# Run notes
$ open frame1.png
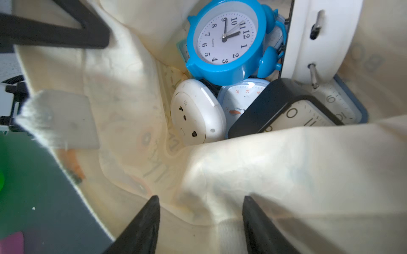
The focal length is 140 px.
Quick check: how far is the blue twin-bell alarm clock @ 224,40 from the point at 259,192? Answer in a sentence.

Measured in 3D, the distance from the blue twin-bell alarm clock @ 224,40 to the point at 259,192 is 5.6 inches.

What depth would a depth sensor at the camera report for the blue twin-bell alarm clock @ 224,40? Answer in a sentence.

Judging by eye, the blue twin-bell alarm clock @ 224,40 is 6.1 inches from the camera.

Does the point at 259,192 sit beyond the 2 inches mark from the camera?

Yes.

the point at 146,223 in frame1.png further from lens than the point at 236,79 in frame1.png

No.

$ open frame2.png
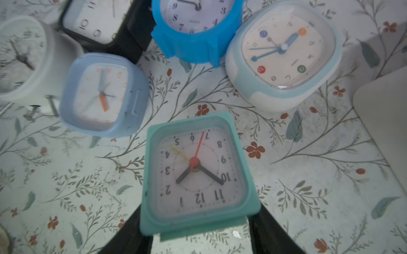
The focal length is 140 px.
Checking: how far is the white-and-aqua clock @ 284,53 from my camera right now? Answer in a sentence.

The white-and-aqua clock @ 284,53 appears at a camera distance of 5.6 inches.

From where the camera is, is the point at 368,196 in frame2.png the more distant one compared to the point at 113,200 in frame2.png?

No.

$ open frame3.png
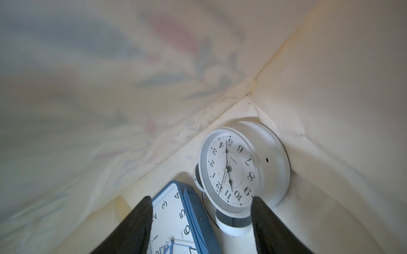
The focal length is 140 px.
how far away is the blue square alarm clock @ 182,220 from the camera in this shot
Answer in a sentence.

The distance between the camera and the blue square alarm clock @ 182,220 comes out to 8.7 inches.

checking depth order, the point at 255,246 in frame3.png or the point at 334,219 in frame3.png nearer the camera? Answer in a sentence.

Of the point at 255,246 in frame3.png and the point at 334,219 in frame3.png, the lower depth value goes to the point at 334,219 in frame3.png.

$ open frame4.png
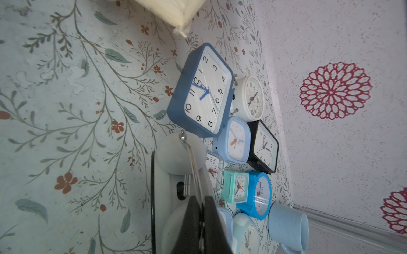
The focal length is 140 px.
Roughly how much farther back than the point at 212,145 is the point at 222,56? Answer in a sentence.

Along the optical axis, the point at 222,56 lies beyond the point at 212,145 by 1.8 inches.

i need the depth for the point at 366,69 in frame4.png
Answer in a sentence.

The point at 366,69 in frame4.png has a depth from the camera of 15.7 inches.

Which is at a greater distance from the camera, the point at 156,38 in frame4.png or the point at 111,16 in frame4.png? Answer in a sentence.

Comparing how far the point at 156,38 in frame4.png and the point at 111,16 in frame4.png are from the camera, the farther is the point at 156,38 in frame4.png.

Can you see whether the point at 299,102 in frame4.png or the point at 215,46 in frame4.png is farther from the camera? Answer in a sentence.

In terms of distance to the camera, between the point at 299,102 in frame4.png and the point at 215,46 in frame4.png the larger belongs to the point at 299,102 in frame4.png.

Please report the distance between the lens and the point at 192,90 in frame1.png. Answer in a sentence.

The scene depth at the point at 192,90 in frame1.png is 6.3 inches.

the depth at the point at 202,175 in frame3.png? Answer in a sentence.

The point at 202,175 in frame3.png is at a depth of 8.0 inches.

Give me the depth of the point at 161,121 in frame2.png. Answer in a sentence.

The point at 161,121 in frame2.png lies at roughly 7.3 inches from the camera.

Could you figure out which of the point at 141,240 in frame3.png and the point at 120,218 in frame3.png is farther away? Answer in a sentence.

Between the point at 120,218 in frame3.png and the point at 141,240 in frame3.png, the one that lies farther from the camera is the point at 120,218 in frame3.png.

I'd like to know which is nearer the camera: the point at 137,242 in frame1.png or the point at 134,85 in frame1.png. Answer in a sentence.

Between the point at 137,242 in frame1.png and the point at 134,85 in frame1.png, the one that comes first in depth is the point at 137,242 in frame1.png.

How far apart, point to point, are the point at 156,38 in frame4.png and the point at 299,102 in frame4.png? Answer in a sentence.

Measured in 3D, the distance from the point at 156,38 in frame4.png to the point at 299,102 in frame4.png is 20.9 inches.

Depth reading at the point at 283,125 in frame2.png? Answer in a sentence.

The image puts the point at 283,125 in frame2.png at a depth of 6.4 inches.

